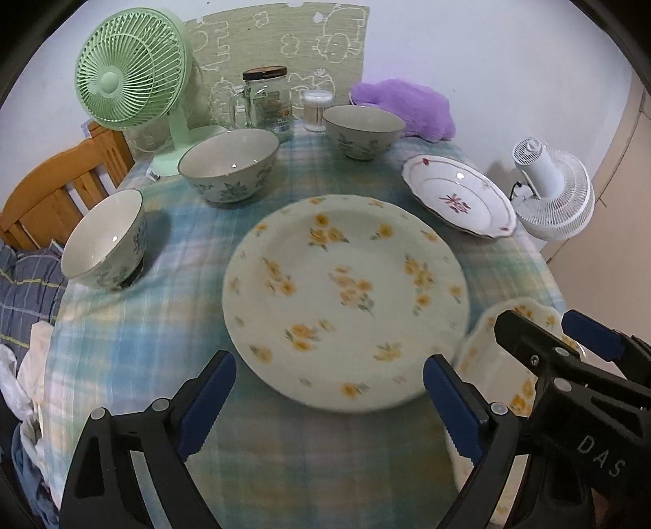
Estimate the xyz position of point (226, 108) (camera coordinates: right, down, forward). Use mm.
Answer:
(-213, -370, 399)

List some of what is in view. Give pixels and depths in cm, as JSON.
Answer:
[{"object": "table", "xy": [134, 346], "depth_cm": 18.4}]

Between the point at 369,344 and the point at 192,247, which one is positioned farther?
the point at 192,247

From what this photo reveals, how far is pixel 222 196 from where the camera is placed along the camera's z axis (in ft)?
0.80

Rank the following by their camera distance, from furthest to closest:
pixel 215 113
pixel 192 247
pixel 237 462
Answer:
pixel 215 113
pixel 192 247
pixel 237 462

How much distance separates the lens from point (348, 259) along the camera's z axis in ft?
0.78

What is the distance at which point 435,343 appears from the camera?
168 mm

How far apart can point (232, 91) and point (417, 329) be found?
1.757 ft

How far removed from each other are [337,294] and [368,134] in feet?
0.70

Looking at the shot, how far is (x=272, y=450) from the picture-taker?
15.2 cm

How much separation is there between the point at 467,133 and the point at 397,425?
0.68m

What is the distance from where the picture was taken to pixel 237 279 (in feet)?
0.63

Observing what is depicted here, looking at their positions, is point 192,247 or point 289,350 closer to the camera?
point 289,350

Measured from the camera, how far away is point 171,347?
189 millimetres

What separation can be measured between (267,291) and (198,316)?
0.237ft

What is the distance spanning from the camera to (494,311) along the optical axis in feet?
0.58

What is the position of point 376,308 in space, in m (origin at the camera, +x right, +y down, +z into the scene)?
(0.042, 0.021, 0.212)

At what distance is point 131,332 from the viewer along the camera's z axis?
191 mm
